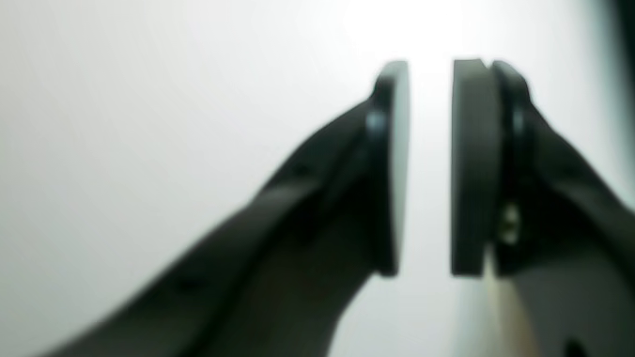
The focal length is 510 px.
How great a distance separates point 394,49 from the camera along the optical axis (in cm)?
18.8

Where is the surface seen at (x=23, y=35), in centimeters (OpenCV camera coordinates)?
(-13.6, -7.0, 27.4)

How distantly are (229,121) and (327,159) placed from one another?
0.14m

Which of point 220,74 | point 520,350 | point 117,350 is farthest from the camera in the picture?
point 220,74

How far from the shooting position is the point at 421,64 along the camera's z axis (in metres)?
0.18

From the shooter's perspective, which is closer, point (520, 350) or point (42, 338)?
point (520, 350)

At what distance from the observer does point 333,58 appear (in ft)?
0.66

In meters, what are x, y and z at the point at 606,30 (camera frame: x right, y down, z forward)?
(0.099, -0.051, 0.156)

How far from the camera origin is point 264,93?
212mm

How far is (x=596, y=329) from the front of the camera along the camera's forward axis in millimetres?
65

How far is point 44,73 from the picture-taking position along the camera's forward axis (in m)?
0.27

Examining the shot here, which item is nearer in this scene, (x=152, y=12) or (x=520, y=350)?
(x=520, y=350)

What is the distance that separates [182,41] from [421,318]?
0.15 meters

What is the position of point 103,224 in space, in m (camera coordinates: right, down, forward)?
(-0.086, 0.018, 0.242)

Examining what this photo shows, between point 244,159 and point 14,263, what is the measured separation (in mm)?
121

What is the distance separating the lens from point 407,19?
0.612ft

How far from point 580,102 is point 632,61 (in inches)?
0.95

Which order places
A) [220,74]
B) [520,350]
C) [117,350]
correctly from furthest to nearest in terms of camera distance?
[220,74]
[520,350]
[117,350]

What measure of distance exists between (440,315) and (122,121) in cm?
15.8

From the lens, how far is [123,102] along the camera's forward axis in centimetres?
24.3

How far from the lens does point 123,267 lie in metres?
0.23

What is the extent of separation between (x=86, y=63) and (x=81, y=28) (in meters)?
0.02
